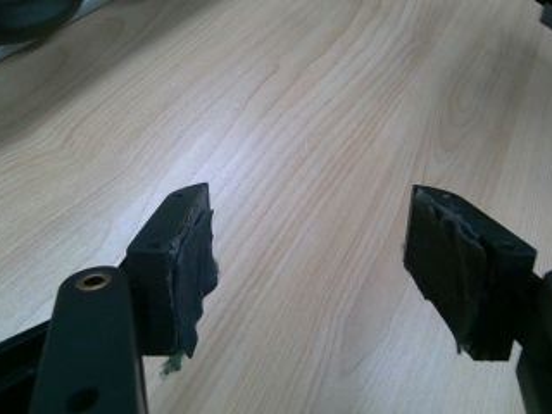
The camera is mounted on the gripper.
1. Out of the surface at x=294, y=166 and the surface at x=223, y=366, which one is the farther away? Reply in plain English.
My answer is the surface at x=294, y=166.
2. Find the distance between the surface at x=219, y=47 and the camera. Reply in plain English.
That's 0.248 meters.
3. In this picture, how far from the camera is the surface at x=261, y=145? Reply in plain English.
Depth: 0.222 meters.
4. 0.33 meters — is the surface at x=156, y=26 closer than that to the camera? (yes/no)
Yes.
